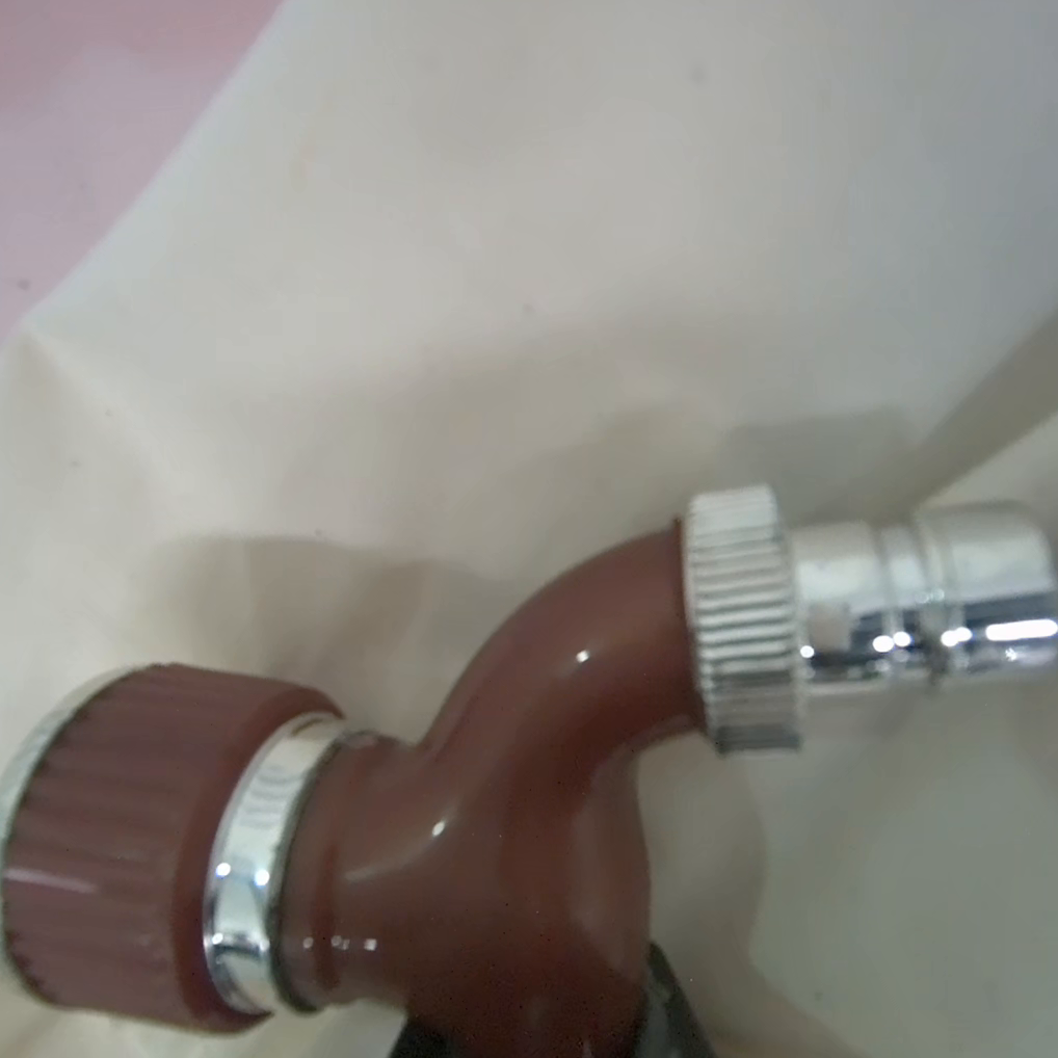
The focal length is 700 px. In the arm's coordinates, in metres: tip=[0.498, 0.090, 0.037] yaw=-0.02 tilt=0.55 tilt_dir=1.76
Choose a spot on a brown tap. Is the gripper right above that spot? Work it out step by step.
Brown tap: pixel (500, 801)
Where the gripper would land: (543, 985)
Error right in the image ≈ -0.002 m
Error up in the image ≈ 0.028 m
Image right, in the arm's axes = (cos(yaw), sin(yaw)) = (cos(-0.02), sin(-0.02)) = (1.000, -0.020)
Image up, in the arm's axes = (-sin(yaw), cos(yaw)) = (0.020, 1.000)
Move = error right * image right + error up * image up = -0.002 * (1.000, -0.020) + 0.028 * (0.020, 1.000) = (-0.001, 0.028) m
Goal = tip + move = (0.498, 0.090) + (-0.001, 0.028) = (0.497, 0.118) m
Distance to move = sqrt((-0.001)^2 + 0.028^2) = 0.028 m
Lined up (within 0.02 m)? 0.028 >= 0.02, so no
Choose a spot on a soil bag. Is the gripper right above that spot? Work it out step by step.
Soil bag: pixel (630, 250)
Where the gripper would land: (543, 985)
Error right in the image ≈ 0.012 m
Error up in the image ≈ 0.098 m
Image right, in the arm's axes = (cos(yaw), sin(yaw)) = (cos(-0.02), sin(-0.02)) = (1.000, -0.020)
Image up, in the arm's axes = (-sin(yaw), cos(yaw)) = (0.020, 1.000)
Move = error right * image right + error up * image up = 0.012 * (1.000, -0.020) + 0.098 * (0.020, 1.000) = (0.014, 0.098) m
Goal = tip + move = (0.498, 0.090) + (0.014, 0.098) = (0.512, 0.188) m
Distance to move = sqrt(0.014^2 + 0.098^2) = 0.099 m
Lined up (within 0.02 m)? 0.099 >= 0.02, so no
